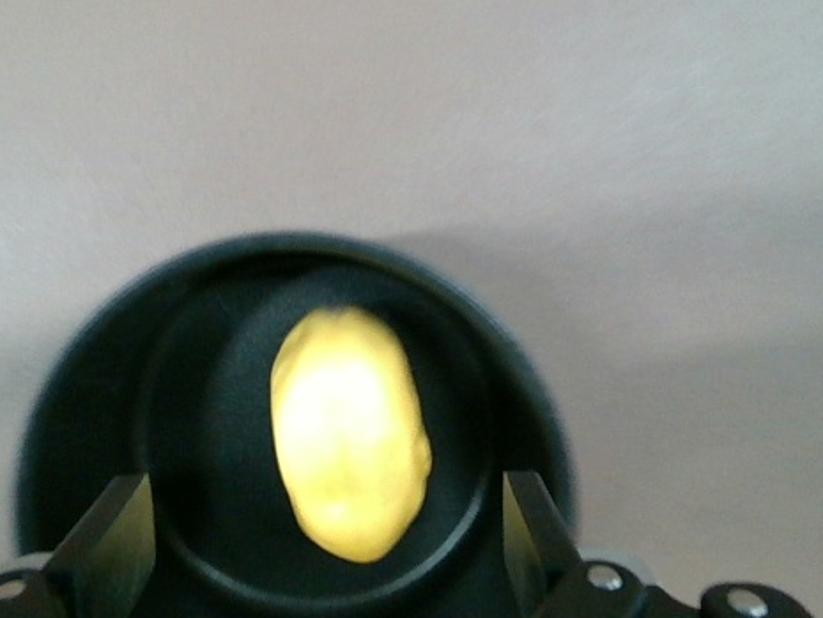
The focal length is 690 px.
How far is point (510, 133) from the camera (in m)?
0.293
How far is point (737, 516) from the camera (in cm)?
29.2
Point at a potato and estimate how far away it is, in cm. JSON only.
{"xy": [353, 431], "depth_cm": 24.1}
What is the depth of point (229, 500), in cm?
29.8
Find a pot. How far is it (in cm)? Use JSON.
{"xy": [87, 408], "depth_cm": 24.8}
